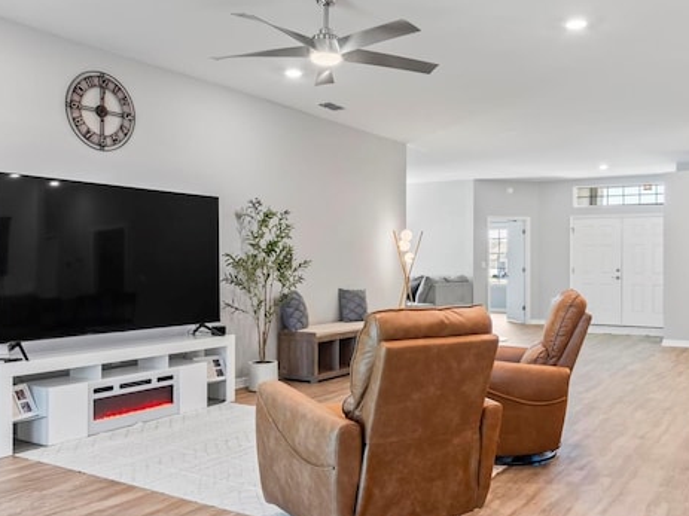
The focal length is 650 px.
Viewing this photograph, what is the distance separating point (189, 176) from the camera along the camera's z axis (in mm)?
5786

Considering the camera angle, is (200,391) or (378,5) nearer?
(378,5)

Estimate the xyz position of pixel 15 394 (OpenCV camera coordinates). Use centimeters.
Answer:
(-206, 86, 430)

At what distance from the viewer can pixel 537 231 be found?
12.5 m

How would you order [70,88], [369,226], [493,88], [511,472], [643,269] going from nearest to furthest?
[511,472], [70,88], [493,88], [369,226], [643,269]

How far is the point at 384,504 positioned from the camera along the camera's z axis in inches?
99.5

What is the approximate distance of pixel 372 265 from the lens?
817 centimetres

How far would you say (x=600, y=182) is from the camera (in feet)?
38.7

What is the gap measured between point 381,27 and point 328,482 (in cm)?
228

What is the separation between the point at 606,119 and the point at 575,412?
3.54 metres

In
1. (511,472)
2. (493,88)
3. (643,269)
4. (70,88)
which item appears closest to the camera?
(511,472)

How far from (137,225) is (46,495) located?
2.19 metres

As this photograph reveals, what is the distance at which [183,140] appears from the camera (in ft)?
18.8

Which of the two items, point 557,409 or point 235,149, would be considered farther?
point 235,149

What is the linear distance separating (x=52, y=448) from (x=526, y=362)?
302 centimetres

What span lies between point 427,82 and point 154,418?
3.59 meters

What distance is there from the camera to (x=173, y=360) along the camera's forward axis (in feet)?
17.9

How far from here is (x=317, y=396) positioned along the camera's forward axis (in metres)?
5.80

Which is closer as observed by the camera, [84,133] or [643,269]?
[84,133]

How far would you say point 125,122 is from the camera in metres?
5.27

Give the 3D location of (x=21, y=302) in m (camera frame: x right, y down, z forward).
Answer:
(-2.06, 0.29, 4.38)

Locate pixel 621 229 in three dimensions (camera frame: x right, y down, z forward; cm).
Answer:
(499, -51, 1144)

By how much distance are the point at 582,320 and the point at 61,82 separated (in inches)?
156
